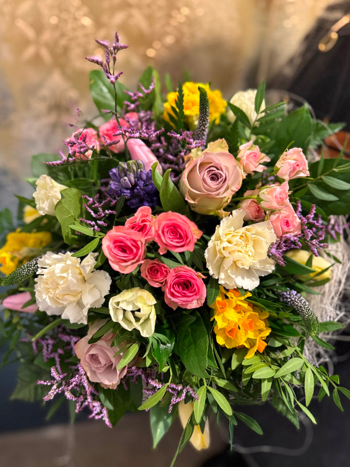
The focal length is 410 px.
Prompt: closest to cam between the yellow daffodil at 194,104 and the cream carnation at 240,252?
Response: the cream carnation

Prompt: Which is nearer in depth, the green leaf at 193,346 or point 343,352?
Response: the green leaf at 193,346

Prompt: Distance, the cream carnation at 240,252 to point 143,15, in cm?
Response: 47 cm

